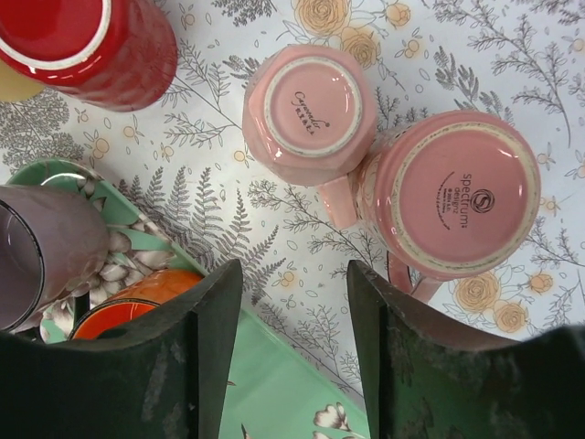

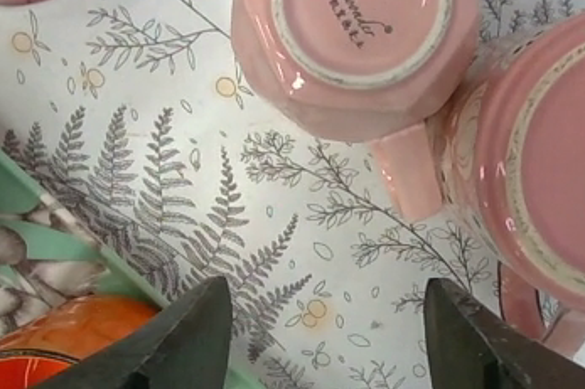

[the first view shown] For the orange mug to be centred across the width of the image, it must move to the right.
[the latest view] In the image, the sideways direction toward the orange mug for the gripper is left.
